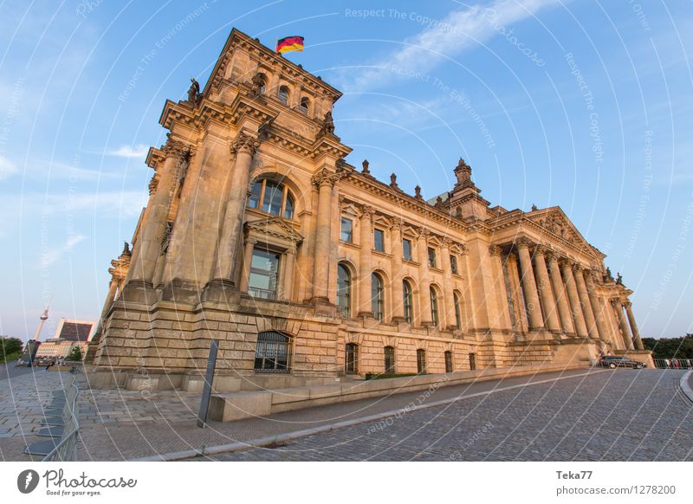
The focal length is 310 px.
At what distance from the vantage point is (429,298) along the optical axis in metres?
28.5

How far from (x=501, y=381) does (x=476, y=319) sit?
15845 millimetres

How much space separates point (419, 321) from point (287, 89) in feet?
73.6

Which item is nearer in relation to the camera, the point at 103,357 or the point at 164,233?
the point at 103,357

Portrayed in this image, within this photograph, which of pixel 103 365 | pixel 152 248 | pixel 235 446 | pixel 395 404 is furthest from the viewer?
pixel 152 248

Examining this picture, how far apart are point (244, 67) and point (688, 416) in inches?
1103

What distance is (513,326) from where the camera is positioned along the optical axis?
108 ft

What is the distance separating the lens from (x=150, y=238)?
56.5 feet

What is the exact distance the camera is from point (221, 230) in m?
17.5

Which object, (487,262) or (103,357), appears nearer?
(103,357)

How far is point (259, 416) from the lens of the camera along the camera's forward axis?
8.54m

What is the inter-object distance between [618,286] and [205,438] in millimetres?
66268

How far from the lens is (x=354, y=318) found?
75.4ft

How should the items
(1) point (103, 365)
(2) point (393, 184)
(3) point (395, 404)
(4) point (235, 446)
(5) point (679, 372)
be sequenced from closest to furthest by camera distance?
(4) point (235, 446) → (3) point (395, 404) → (1) point (103, 365) → (5) point (679, 372) → (2) point (393, 184)

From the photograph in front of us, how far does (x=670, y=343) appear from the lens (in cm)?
7106

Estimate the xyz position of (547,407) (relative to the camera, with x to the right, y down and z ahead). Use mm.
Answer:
(6153, 4771, 9617)

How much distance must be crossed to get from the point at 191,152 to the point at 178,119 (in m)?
2.09

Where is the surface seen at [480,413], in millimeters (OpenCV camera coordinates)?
(3810, 4599, 8922)

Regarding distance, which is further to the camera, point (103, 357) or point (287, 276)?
point (287, 276)

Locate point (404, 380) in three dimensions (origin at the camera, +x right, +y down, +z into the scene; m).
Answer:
(2.49, 5.48, 13.35)

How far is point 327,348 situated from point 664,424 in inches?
531

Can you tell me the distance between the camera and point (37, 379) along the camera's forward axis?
19.6 metres

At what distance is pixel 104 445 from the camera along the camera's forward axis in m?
5.28
